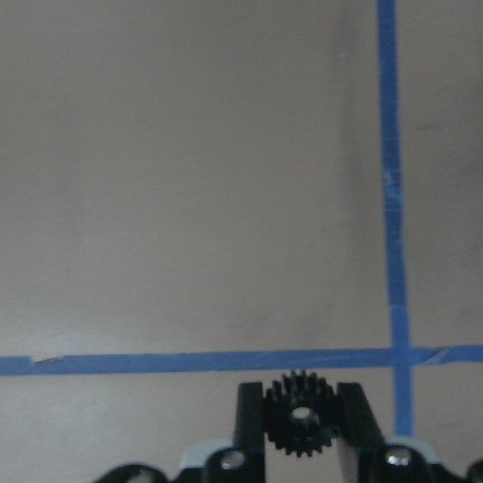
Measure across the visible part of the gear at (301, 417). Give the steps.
True size ~ 2.3 cm
Endpoints: (301, 372), (301, 454)
Size in the image = 454 - 372 = 82 px
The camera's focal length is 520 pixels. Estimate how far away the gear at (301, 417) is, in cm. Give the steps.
Depth = focal length * true size / size in the image = 520 * 2.3 / 82 = 14.6 cm
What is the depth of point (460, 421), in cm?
27.3
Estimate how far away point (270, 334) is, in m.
0.271
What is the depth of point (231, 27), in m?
0.271
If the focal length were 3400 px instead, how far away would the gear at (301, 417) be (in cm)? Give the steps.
Depth = focal length * true size / size in the image = 3400 * 2.3 / 82 = 95.4 cm
